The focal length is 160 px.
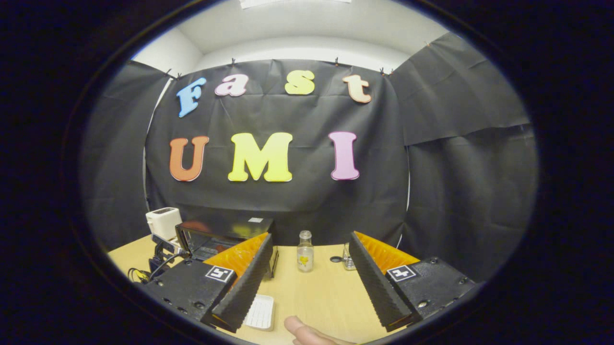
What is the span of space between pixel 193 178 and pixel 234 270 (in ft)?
3.015

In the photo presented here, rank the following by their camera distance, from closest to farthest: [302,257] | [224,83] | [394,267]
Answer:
[394,267] → [302,257] → [224,83]

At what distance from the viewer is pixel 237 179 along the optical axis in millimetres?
788

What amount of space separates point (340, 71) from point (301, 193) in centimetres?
110.6

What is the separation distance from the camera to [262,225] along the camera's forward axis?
1.847ft

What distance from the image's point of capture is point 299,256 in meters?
0.476

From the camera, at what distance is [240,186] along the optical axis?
79.0 centimetres

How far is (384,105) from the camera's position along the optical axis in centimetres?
92.1

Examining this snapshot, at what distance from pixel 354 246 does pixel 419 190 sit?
36.12 inches

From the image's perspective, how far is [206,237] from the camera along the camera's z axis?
52.2 centimetres

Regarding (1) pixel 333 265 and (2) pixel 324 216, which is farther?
(2) pixel 324 216

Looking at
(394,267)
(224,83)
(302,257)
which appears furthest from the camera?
(224,83)

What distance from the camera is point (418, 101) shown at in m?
0.692

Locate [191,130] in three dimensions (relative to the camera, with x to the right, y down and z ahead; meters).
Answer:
(-0.730, -0.326, 0.719)

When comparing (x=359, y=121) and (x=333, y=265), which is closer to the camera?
(x=333, y=265)

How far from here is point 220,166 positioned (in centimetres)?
77.6

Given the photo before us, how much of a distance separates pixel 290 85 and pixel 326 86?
251mm

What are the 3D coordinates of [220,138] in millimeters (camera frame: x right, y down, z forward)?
(-519, -251, 787)

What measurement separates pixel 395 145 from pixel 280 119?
76.8cm

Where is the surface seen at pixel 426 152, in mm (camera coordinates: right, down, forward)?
(707, -157, 707)

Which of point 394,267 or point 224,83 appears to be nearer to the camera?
point 394,267

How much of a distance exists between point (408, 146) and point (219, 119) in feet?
4.076

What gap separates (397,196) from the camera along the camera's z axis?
0.878 m
